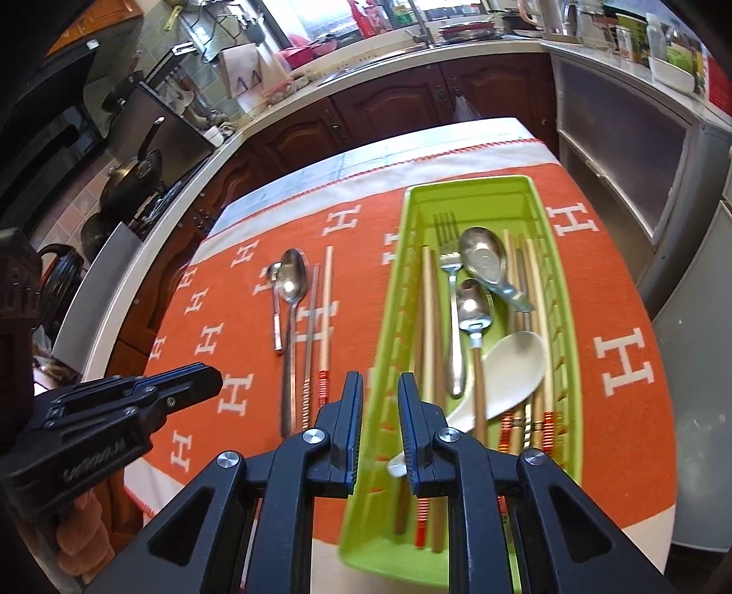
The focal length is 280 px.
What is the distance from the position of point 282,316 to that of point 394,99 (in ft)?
2.694

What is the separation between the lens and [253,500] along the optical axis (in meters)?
0.064

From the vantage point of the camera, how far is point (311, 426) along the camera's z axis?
209 millimetres

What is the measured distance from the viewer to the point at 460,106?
2.280 feet

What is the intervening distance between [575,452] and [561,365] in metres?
0.056

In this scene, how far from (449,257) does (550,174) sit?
188mm

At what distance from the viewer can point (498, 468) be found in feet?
0.223

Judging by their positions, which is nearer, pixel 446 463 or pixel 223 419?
pixel 446 463

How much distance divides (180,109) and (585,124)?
145.3cm

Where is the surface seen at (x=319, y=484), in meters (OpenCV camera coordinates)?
(-0.016, 0.047, 0.066)

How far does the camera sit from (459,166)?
32.3 centimetres

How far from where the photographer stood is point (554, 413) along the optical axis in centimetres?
14.3

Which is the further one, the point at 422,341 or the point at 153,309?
the point at 153,309

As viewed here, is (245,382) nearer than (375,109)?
Yes

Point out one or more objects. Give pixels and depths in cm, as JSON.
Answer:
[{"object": "white spoon", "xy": [512, 370], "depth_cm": 15.8}]

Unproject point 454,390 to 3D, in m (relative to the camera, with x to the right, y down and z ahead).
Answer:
(0.051, 0.053, 0.182)

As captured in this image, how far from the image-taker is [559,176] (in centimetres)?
25.6

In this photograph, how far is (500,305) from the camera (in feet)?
0.669
